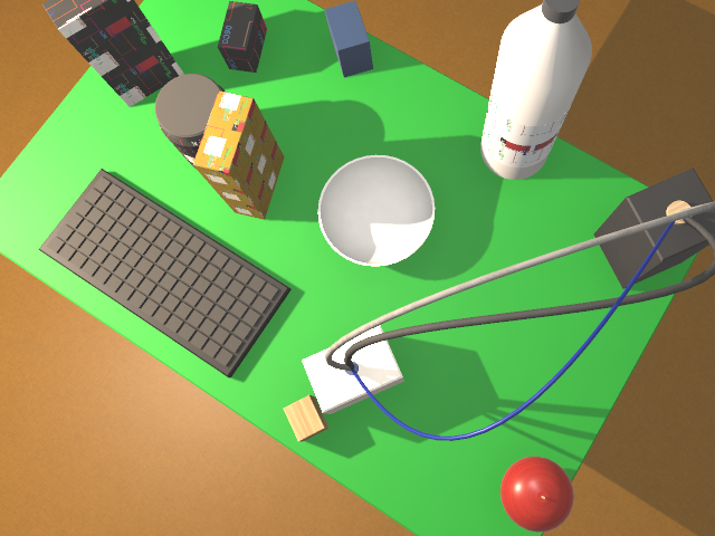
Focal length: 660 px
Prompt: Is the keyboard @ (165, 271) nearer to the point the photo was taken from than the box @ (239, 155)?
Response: no

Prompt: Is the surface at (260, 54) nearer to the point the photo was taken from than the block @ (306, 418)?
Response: no

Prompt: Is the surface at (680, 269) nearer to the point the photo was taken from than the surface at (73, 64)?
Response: yes

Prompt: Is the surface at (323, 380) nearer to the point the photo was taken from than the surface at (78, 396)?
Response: yes

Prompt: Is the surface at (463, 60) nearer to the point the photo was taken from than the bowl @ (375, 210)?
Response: no

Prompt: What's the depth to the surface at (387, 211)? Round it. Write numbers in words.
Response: eighty-four centimetres

